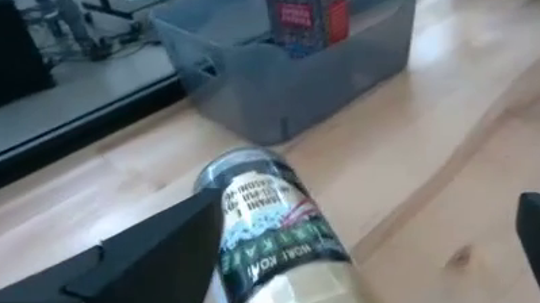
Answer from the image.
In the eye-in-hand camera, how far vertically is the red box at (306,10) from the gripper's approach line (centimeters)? 2.6 up
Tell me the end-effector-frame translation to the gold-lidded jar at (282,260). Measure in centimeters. 2.9 to the left, 4.4 down, 3.9 forward
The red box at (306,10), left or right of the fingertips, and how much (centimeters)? 3.4 to the left
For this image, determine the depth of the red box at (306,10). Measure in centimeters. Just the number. 37.7
